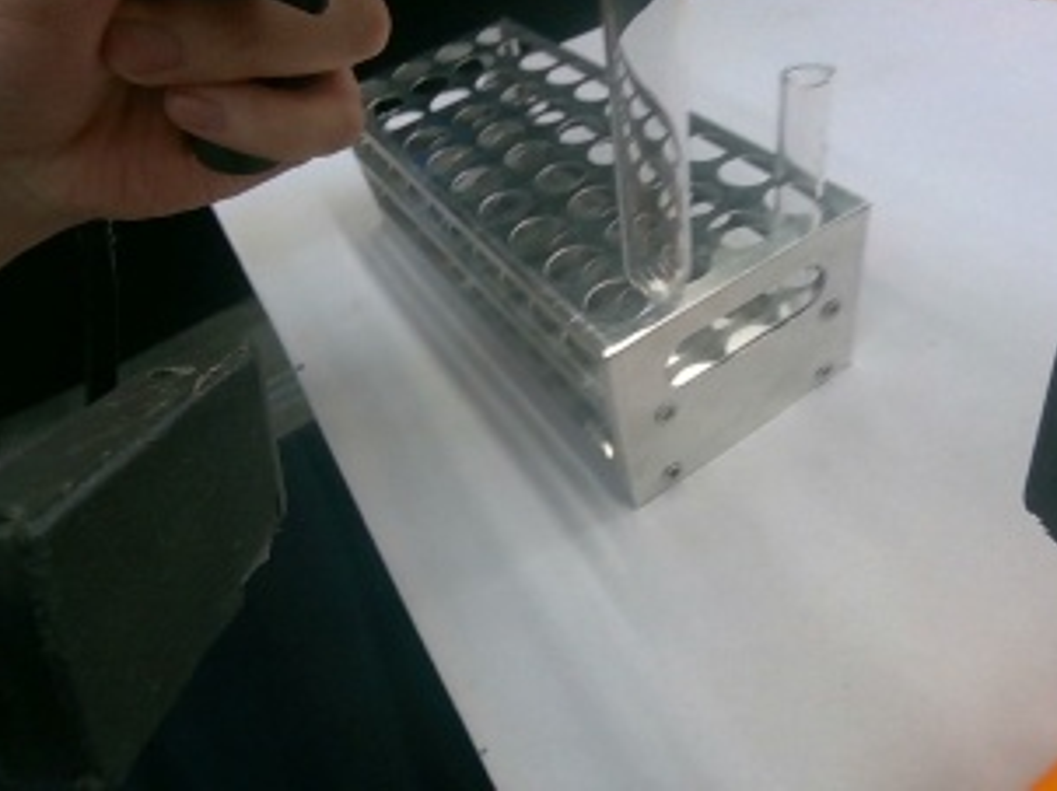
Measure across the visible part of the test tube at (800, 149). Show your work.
True size ≈ 4.8 cm
Opposite edges: (794, 230), (808, 63)
Size in the image = √((808 − 794)² + (230 − 63)²) = 168 px
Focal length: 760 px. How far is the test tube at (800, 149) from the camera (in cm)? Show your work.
Depth = focal length × true size / size in the image = 760 × 4.8 / 168 = 21.7 cm
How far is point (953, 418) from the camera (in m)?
0.263
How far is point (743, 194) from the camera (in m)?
0.249
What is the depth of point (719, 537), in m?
0.246
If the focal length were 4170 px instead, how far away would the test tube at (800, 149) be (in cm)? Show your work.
Depth = focal length × true size / size in the image = 4170 × 4.8 / 168 = 119.1 cm
